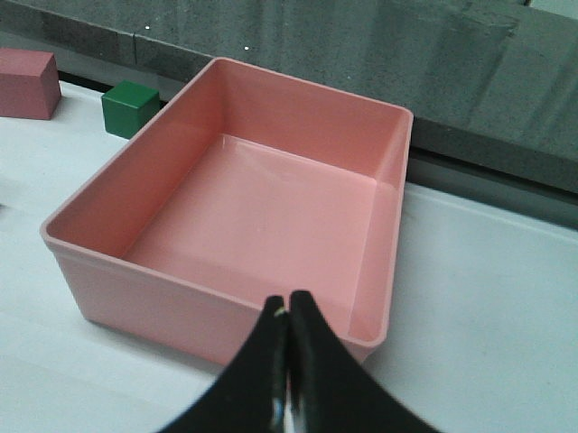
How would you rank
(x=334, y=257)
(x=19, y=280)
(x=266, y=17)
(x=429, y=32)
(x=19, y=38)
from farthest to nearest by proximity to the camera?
(x=429, y=32) > (x=266, y=17) > (x=19, y=38) > (x=334, y=257) > (x=19, y=280)

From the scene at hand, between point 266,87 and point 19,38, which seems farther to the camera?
point 19,38

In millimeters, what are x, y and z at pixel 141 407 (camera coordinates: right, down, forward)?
(-104, 144, 321)

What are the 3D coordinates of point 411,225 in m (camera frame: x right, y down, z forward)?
(0.146, 0.023, 0.518)

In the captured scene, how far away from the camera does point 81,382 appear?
32.6 cm

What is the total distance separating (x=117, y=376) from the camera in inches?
13.15

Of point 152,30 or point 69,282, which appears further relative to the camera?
point 152,30

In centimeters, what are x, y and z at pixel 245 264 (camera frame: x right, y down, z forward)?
(-3.9, 5.7, 42.9)

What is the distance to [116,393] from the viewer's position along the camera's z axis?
325mm

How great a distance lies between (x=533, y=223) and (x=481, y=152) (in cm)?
12.3

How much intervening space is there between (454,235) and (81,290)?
395mm

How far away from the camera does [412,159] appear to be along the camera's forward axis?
56.2 cm

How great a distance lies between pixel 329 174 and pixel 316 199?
0.178ft

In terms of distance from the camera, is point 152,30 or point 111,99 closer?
point 111,99

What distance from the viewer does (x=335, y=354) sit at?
8.3 cm

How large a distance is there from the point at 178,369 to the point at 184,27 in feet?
1.429

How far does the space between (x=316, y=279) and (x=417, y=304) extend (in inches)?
3.99

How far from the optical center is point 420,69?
623 millimetres

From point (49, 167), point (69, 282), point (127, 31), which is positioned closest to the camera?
point (69, 282)

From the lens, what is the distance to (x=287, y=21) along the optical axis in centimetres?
67.2

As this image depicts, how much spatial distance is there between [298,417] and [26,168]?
1.610ft

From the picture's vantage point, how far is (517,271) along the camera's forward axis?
1.611 ft

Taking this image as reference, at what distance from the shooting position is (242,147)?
569 mm
